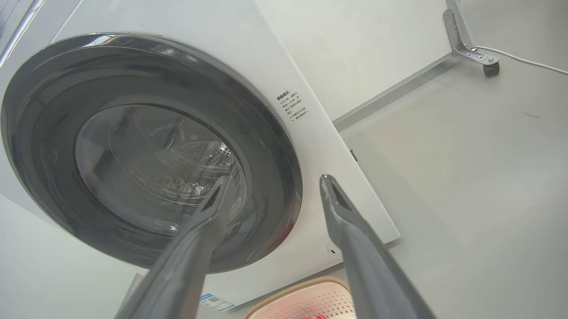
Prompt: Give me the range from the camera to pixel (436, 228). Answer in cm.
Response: Roughly 54.1 centimeters.

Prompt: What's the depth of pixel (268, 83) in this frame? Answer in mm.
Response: Roughly 322 millimeters.

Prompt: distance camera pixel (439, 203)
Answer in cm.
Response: Roughly 58.2 centimeters.

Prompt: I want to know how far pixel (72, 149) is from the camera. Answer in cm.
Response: Roughly 35.8 centimeters.

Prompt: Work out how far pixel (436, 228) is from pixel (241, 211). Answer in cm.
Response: Roughly 48.6 centimeters.

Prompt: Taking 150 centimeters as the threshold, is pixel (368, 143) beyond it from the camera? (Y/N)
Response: N.

